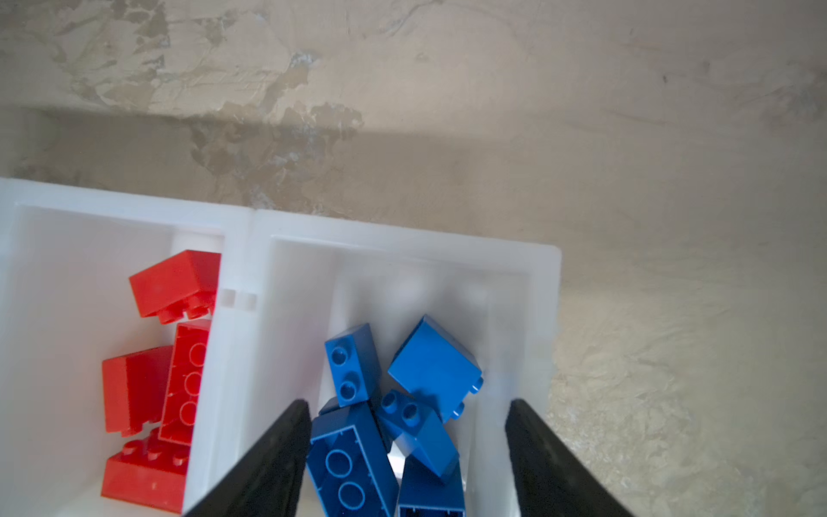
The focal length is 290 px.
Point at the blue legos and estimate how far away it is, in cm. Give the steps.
Location: (429, 372)
Endpoints: (404, 342), (466, 396)
Span in pixels = sqrt((466 - 404)^2 + (396 - 342)^2) = 82 px
True span: about 4.0 cm
Distance = focal length * true span / span in pixels = 290 * 4.0 / 82 = 14.1 cm
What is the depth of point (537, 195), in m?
0.185
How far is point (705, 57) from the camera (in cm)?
18.1
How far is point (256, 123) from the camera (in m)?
0.208
